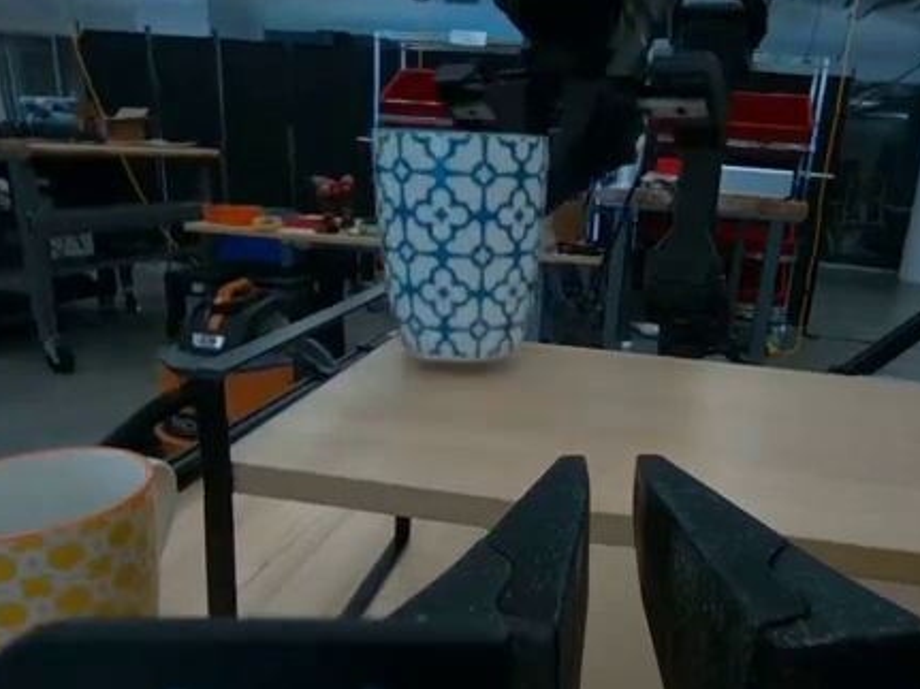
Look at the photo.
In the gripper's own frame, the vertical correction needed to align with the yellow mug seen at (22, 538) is 0.087 meters down.
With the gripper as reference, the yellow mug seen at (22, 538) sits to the left.
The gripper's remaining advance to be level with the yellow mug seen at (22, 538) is 0.117 meters.
